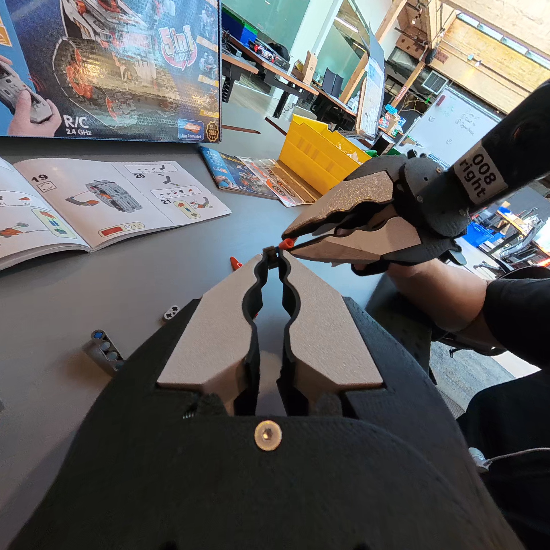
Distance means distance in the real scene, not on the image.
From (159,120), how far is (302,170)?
1.127 ft

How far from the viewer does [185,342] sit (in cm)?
7.7

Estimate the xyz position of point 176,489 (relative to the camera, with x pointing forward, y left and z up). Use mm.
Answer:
(43, 18, -40)

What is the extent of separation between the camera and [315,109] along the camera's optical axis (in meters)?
4.265

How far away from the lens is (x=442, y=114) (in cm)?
299.3

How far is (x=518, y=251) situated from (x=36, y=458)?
190.89 inches

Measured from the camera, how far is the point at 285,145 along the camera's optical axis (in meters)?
0.569

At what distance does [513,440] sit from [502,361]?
268.7 cm

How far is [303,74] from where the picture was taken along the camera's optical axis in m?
2.643

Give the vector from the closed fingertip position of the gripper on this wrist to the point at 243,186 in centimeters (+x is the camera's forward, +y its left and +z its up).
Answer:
(24.8, 5.4, 13.9)

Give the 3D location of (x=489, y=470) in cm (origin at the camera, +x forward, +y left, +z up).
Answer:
(21.1, -19.5, -17.8)

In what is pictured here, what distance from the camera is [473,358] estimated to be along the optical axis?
186.8cm

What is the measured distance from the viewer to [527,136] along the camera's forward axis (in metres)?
0.139

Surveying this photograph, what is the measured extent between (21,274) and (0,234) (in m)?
0.029

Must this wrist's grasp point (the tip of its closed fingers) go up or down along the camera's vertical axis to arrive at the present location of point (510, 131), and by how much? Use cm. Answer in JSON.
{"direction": "up", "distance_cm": 7.7}

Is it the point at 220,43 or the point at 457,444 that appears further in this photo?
the point at 220,43

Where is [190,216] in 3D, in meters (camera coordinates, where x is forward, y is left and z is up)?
(0.289, 0.105, 0.073)

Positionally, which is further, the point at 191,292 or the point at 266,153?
the point at 266,153

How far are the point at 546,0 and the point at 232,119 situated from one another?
260.95 inches

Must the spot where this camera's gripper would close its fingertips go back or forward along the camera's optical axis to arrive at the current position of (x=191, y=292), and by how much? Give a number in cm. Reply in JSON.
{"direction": "forward", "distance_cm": 6.7}

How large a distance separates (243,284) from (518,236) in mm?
6260

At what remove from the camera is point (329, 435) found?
50 mm

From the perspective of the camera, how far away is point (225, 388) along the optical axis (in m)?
0.068

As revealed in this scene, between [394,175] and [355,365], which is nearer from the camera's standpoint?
[355,365]

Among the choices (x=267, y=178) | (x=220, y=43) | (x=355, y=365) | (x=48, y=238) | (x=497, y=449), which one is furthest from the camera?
(x=267, y=178)

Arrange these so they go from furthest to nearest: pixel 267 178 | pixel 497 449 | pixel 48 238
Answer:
pixel 267 178, pixel 497 449, pixel 48 238

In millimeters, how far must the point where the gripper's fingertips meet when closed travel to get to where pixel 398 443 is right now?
118
